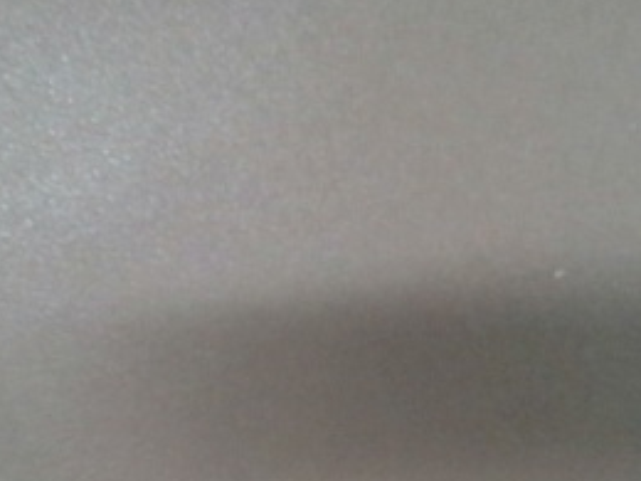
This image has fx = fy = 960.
depth from camera for the surface at column 425, row 289
[cm] Tell me briefly.
Around 15.0 cm.
At what distance from the camera does the surface at column 528, row 410 appear, in cm? Tell me briefly.
Estimated at 15.0 cm.
What distance separates the surface at column 412, row 203 from the camera, in cm? Tell me briefly.
Depth: 15.0 cm.
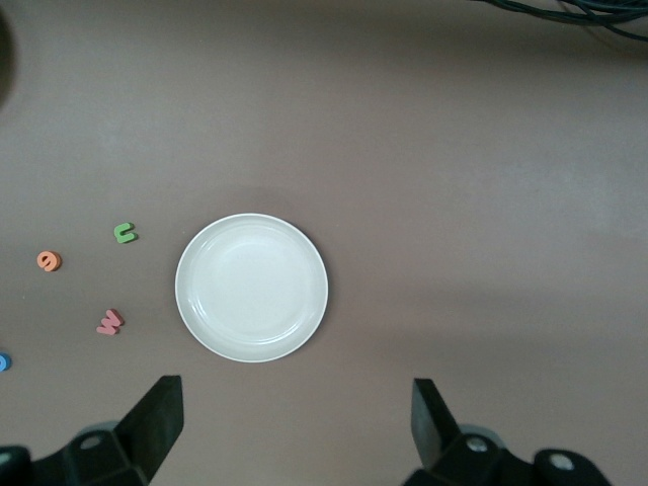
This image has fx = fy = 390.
depth from camera for the surface at column 514, row 383
[cm] Tell me briefly.
Around 55.2 cm.
At what distance from the camera does the surface at column 127, row 67 appear, in cm? Tell me briefly.
Estimated at 50.4 cm.
What distance separates the surface at column 403, row 469 from the camera, in cm? Tell me briefly.
Depth: 56.5 cm.
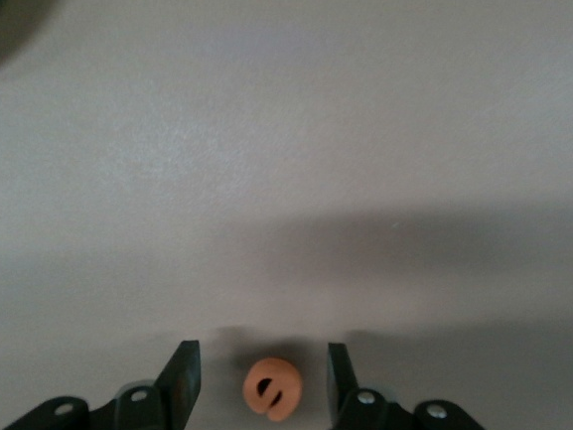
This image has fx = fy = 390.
depth from camera for the surface at column 430, row 356
[cm] Tell me briefly.
Around 17.1 cm.
At what distance from the camera does the surface at column 414, row 23 appear, in cm? Tell me briefly.
Estimated at 16.4 cm.
What distance separates the surface at column 361, row 239 from the camera, in cm? Tell me briefly.
Depth: 17.1 cm.
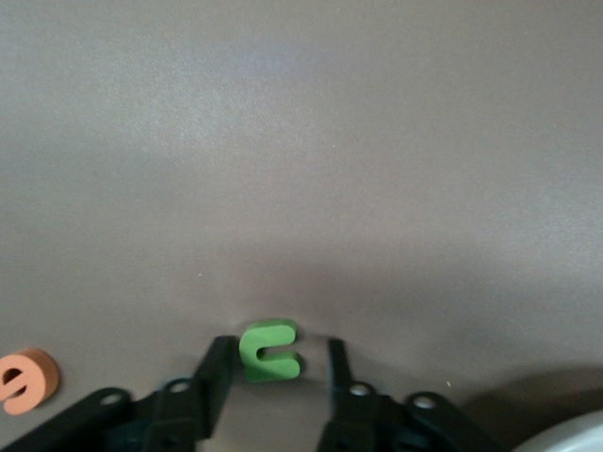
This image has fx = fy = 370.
depth from camera for the surface at column 244, row 433
[cm] Tell me briefly.
Around 16.1 cm.
At what distance from the camera does the surface at column 480, row 133 appear, in cm? Tell me briefly.
Estimated at 14.7 cm.
What distance separates the surface at column 382, row 325 from the camera, in cm? Tell me briefly.
Depth: 15.4 cm.
